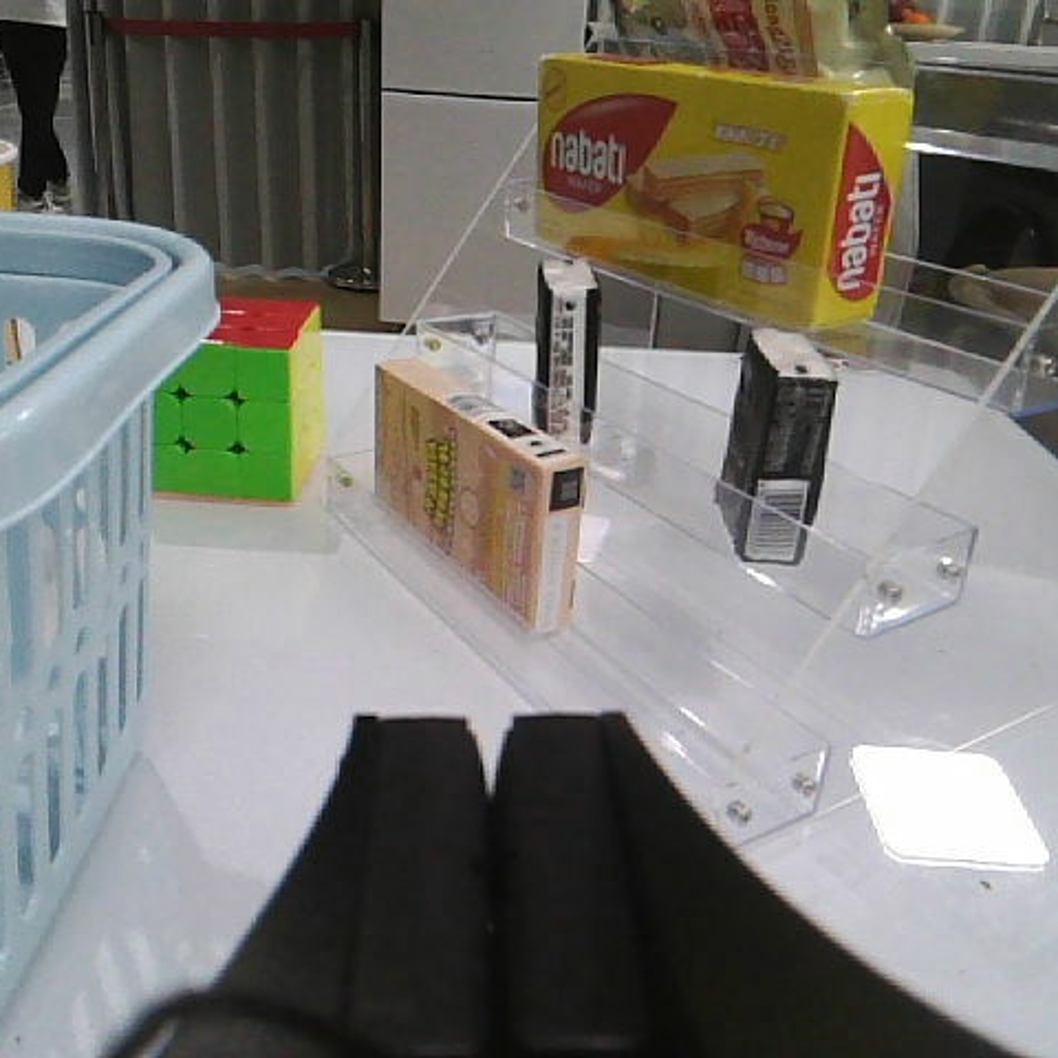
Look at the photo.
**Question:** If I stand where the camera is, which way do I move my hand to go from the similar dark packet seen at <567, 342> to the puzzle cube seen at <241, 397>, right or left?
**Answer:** left

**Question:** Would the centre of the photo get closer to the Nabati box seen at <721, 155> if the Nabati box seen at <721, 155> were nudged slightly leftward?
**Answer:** yes

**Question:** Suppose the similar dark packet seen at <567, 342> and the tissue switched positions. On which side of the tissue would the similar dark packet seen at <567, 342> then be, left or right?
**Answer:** right

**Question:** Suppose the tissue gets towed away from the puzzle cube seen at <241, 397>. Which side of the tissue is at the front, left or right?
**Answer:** right

